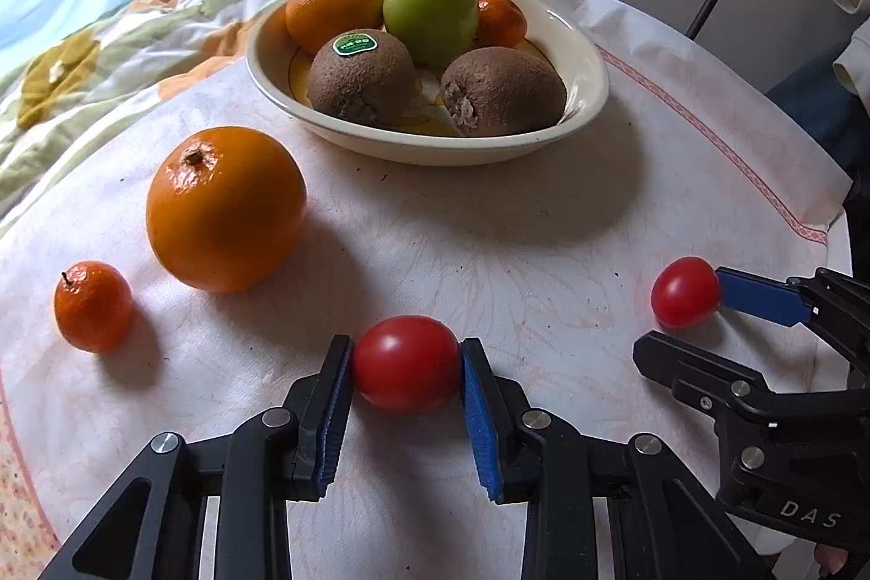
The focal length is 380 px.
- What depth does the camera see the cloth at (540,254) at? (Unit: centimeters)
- I'd say 15.1 cm.
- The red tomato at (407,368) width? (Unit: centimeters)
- Somewhere near 3.2 cm.
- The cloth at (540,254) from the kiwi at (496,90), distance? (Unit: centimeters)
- approx 6.9 cm
